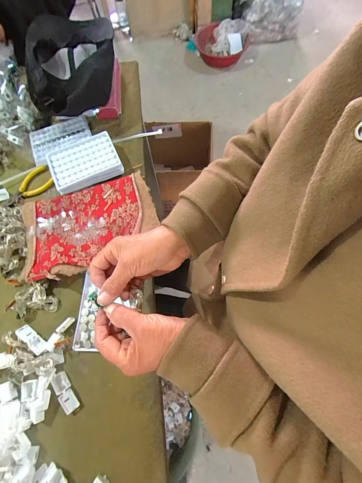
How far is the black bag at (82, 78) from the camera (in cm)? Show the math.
Endpoints: (69, 19), (69, 116)
True size ≈ 20.4 cm
Size in pixels = 116 − 19 = 97 px
Focal length ≈ 240 px
Distance = focal length × true size ÷ size in pixels = 240 × 20.4 ÷ 97 = 50.5 cm
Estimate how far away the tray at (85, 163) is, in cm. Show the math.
Endpoints: (51, 177), (117, 152)
True size ≈ 13.9 cm
Size in pixels = √((117 − 51)² + (177 − 152)²) = 71 px
Distance = focal length × true size ÷ size in pixels = 240 × 13.9 ÷ 71 = 47.0 cm
